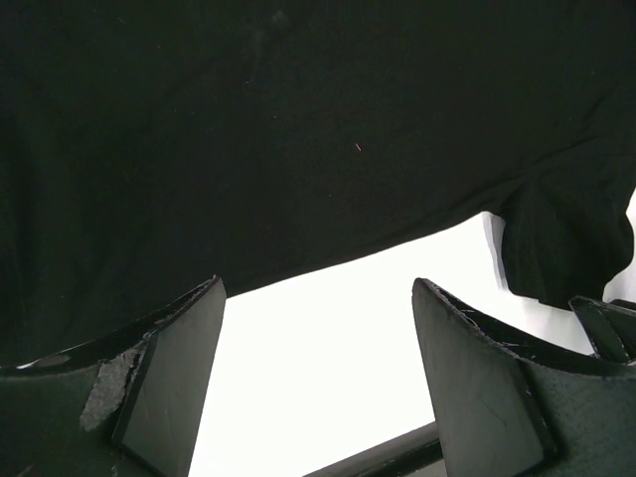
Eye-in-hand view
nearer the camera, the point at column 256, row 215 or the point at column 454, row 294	the point at column 256, row 215
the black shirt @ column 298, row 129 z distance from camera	327 mm
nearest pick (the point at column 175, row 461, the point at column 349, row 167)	the point at column 175, row 461
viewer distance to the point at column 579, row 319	390 mm
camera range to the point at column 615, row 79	419 mm
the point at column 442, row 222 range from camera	374 mm
